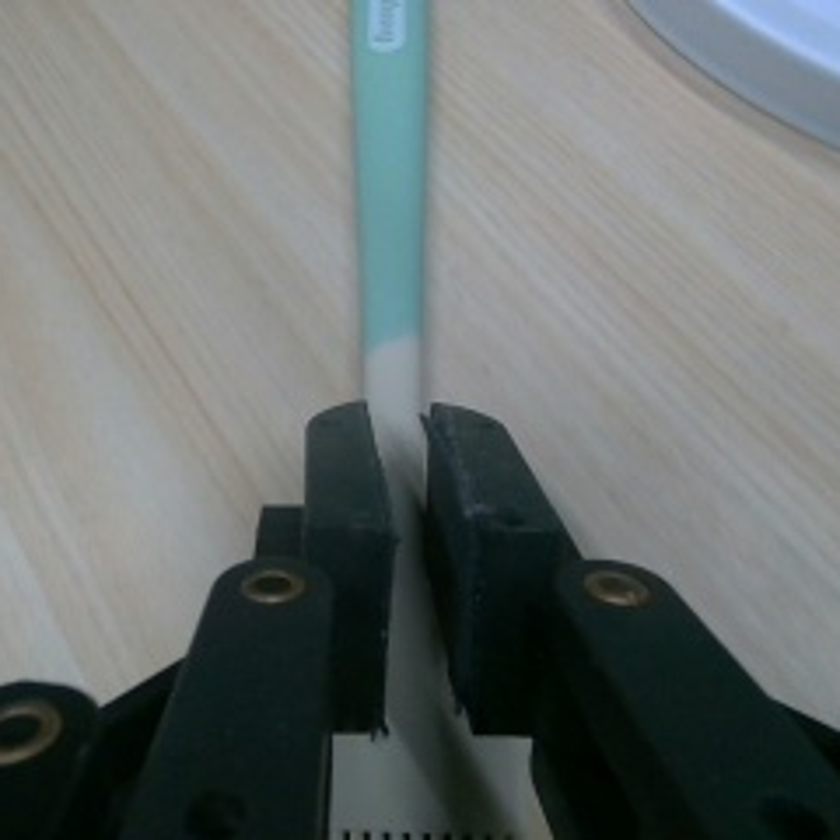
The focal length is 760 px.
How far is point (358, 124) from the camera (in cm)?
14.5
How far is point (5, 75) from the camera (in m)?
0.161
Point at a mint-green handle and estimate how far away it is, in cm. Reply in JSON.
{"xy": [397, 201], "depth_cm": 13.5}
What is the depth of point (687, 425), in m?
0.117
